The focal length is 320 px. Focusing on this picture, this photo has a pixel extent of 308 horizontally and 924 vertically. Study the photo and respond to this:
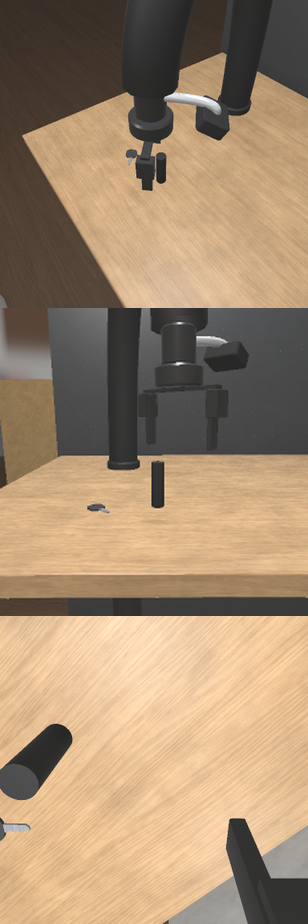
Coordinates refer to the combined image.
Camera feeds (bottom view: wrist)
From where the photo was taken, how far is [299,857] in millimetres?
642

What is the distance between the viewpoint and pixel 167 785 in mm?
256

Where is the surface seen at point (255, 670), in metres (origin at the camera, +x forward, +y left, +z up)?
(0.220, -0.070, 0.068)

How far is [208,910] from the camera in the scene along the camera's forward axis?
0.726 metres

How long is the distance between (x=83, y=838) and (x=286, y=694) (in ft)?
0.656

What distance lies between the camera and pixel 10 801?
263 mm

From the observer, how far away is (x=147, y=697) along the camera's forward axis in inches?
8.98

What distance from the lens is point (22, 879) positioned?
29.5cm

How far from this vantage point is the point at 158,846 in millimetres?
280

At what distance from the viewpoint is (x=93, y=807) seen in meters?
0.264

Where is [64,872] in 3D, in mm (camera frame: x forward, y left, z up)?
(292, 82, -95)

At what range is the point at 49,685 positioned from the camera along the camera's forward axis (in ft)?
0.740

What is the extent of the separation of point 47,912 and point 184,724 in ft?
0.756

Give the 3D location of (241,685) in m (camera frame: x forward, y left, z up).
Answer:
(0.224, -0.061, 0.059)
